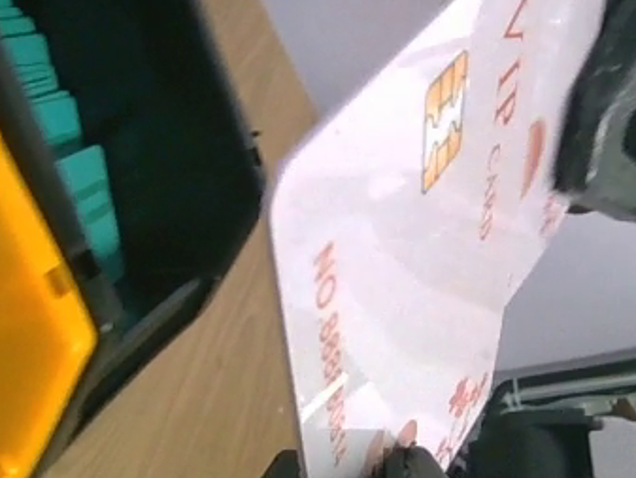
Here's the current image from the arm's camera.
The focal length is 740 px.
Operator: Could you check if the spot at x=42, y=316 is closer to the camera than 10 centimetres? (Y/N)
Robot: N
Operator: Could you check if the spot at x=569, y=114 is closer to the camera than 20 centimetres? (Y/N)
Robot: Y
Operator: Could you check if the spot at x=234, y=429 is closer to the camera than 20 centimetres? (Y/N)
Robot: N
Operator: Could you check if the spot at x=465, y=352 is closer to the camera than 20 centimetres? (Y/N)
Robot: Y
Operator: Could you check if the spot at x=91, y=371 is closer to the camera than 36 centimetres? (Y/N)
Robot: Y
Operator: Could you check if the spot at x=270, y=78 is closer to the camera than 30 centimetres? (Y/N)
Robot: N
